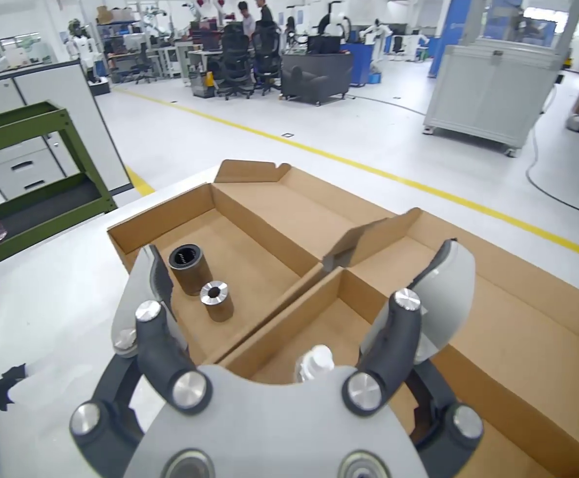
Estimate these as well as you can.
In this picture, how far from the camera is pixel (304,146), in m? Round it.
1.95
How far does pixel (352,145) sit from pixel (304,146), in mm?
398
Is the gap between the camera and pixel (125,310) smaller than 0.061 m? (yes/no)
No.
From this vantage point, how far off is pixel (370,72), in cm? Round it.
321
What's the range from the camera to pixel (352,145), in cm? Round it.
188
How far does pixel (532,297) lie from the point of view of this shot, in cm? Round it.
32
